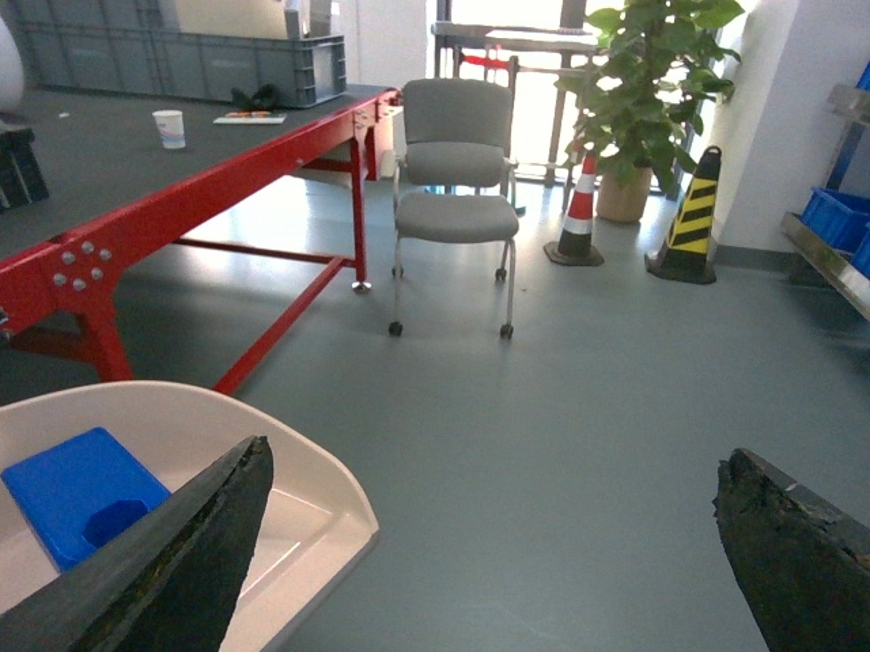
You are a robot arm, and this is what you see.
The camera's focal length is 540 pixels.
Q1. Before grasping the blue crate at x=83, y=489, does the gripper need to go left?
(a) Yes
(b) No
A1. a

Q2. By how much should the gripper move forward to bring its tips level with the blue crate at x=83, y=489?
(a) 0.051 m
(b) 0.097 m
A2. b

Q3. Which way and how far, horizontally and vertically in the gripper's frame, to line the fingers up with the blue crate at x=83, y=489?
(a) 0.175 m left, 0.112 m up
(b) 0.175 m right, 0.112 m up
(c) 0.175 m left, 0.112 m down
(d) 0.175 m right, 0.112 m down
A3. c

